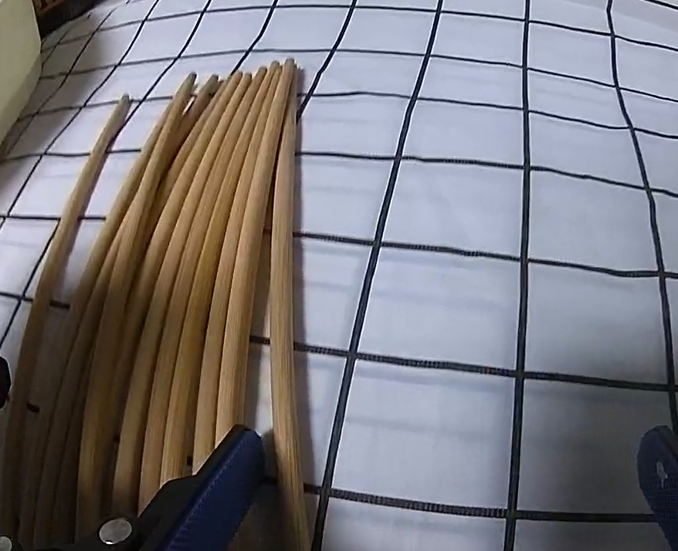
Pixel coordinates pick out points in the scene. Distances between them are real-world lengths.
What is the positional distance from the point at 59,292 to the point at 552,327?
17.4 centimetres

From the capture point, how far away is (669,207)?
0.460 feet

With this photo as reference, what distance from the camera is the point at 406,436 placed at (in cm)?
11.7

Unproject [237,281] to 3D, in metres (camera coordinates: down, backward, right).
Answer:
(0.001, -0.143, -0.031)

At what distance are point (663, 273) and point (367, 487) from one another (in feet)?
0.373

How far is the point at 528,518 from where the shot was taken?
0.325 ft

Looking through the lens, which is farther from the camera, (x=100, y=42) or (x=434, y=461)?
(x=100, y=42)

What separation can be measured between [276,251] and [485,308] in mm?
66

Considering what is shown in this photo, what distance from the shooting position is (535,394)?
11.7cm

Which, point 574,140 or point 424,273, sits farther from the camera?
point 574,140

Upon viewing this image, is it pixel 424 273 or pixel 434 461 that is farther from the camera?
pixel 424 273

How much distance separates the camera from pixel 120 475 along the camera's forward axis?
0.379 feet

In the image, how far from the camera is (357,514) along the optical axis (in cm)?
10.7

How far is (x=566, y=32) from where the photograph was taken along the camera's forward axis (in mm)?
206

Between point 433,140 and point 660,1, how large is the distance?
0.586 ft

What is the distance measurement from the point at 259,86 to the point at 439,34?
0.094 meters

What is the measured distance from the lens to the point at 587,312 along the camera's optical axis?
0.127m

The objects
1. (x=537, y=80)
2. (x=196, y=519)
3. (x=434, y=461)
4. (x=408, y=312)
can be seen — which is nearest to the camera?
(x=196, y=519)

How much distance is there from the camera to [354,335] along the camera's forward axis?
0.445ft

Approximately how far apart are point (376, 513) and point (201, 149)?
15.0 centimetres

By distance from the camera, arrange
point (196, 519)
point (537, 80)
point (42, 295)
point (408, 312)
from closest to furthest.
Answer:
point (196, 519)
point (408, 312)
point (42, 295)
point (537, 80)

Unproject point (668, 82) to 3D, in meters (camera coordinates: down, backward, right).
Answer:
(-0.105, -0.186, 0.161)

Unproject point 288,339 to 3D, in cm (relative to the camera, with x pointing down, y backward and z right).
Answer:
(1.8, -13.4, -1.5)
